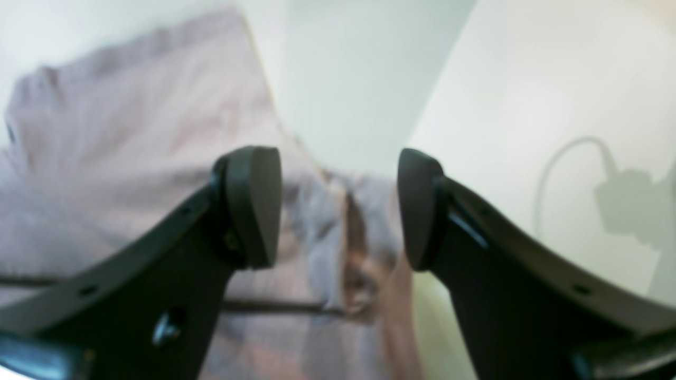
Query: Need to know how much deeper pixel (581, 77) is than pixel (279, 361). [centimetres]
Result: 6.5
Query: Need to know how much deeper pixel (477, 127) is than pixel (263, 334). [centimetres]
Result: 4.6
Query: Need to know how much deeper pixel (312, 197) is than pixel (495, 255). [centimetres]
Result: 12.3
